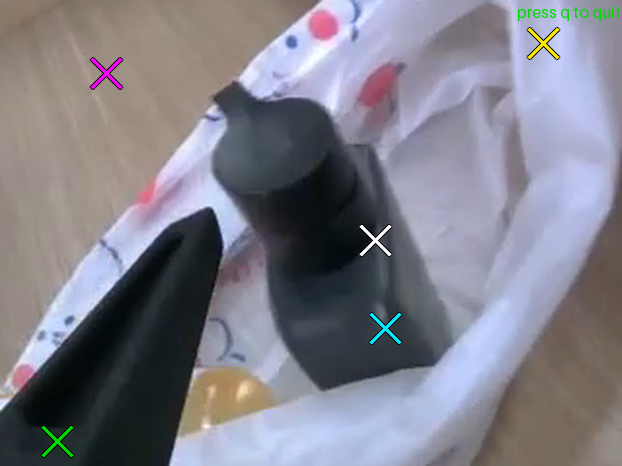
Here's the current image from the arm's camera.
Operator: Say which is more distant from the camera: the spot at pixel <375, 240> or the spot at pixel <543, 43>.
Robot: The spot at pixel <543, 43>.
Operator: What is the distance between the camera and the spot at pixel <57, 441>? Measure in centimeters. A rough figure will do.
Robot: 8 cm.
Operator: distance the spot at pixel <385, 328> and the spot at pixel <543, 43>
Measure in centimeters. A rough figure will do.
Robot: 13 cm.
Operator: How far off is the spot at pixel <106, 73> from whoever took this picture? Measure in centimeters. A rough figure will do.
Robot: 47 cm.
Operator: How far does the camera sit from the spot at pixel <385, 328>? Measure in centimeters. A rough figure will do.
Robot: 18 cm.
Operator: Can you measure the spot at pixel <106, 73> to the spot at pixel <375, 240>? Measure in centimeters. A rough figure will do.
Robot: 35 cm.
